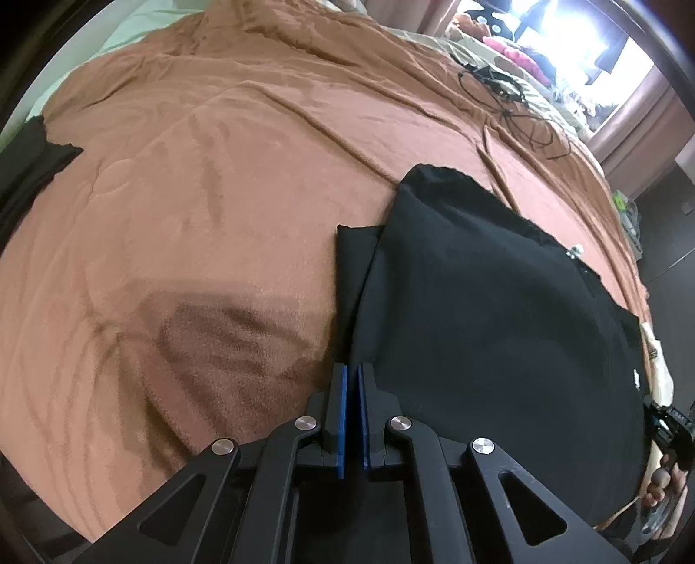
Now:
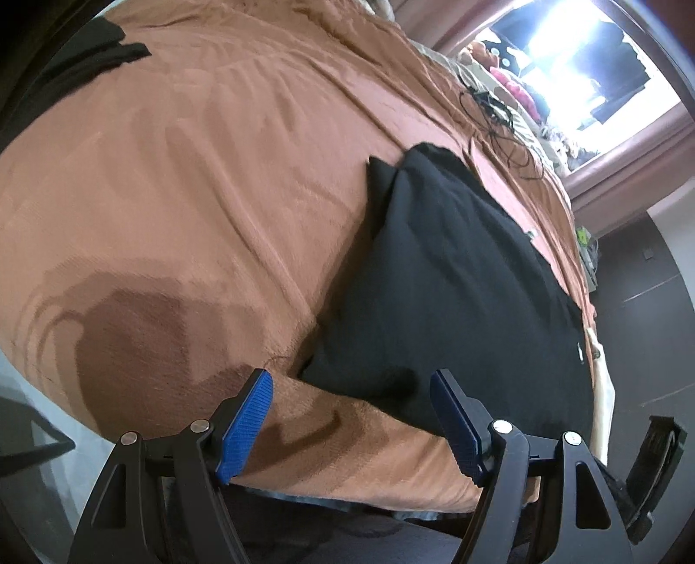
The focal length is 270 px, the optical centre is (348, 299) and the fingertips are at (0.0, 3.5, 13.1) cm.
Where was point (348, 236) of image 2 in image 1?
[308, 389]
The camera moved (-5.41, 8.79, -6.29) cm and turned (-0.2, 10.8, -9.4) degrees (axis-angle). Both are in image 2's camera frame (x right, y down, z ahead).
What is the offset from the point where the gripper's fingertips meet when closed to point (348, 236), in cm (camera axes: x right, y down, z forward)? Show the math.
Match in image 1: (308, 389)
Lens distortion: small
With the camera's turn undone = (308, 389) rotated by (0.2, -10.8, 9.4) degrees = (239, 380)
Parallax in y = 380 - 236 = 144 px
Pixels from centre = 380 - 299 = 81 px
Depth = (focal length * move down - pixels from centre * move ahead) / parallax = (270 * 8.79 - 81 * (-6.29)) / 144 = (2373.3 - (-509.49)) / 144 = 2882.79 / 144 = 20.0 cm
Right of the camera = (x - centre x) * depth / focal length = (348 - 348) * 20.0 / 270 = 0.0 cm
Down from the camera = (y - centre y) * depth / focal length = (236 - 299) * 20.0 / 270 = -4.7 cm
Offset = (right, down, depth) - fingertips = (0.0, -4.7, 20.0) - (0.0, 3.5, 13.1) = (0.0, -8.2, 6.9) cm
If I closed now, would that point be between the fingertips? no
